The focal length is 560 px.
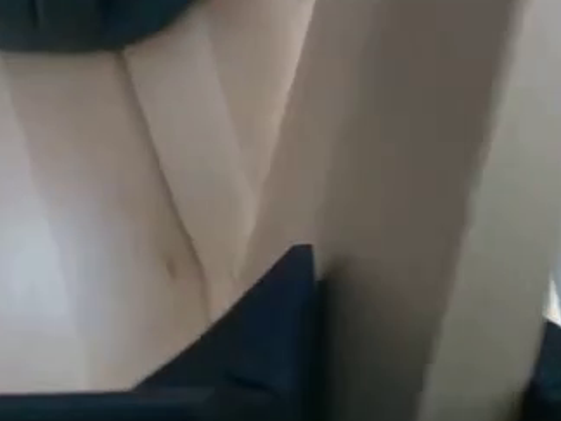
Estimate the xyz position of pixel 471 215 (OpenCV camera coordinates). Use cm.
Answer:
(2.0, 0.1, 5.7)

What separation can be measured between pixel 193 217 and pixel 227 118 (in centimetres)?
4.8

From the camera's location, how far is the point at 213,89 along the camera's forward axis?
0.257 metres

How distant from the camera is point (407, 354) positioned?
63 mm

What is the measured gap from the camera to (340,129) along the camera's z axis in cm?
11.8

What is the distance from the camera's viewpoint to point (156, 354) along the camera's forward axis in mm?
257

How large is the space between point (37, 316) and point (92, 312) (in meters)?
0.022

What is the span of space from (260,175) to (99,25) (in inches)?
3.69

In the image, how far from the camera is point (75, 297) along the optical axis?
251mm

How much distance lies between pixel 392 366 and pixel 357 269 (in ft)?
0.067

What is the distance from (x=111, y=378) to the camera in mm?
255

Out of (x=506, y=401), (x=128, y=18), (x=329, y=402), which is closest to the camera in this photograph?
(x=506, y=401)

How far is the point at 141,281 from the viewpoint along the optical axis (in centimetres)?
25.5

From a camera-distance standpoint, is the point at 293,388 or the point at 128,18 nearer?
the point at 293,388

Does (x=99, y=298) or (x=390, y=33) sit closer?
(x=390, y=33)

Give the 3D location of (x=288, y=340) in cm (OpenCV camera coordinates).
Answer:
(0.1, 1.6, 7.0)

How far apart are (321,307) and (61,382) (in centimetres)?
19.2

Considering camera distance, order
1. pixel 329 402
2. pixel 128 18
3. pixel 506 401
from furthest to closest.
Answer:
pixel 128 18 → pixel 329 402 → pixel 506 401

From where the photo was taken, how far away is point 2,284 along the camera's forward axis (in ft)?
0.806

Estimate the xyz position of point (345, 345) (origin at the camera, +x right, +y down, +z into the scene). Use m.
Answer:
(0.010, 0.019, 0.082)

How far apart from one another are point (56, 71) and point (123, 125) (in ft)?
0.117

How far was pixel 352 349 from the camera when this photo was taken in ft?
0.256
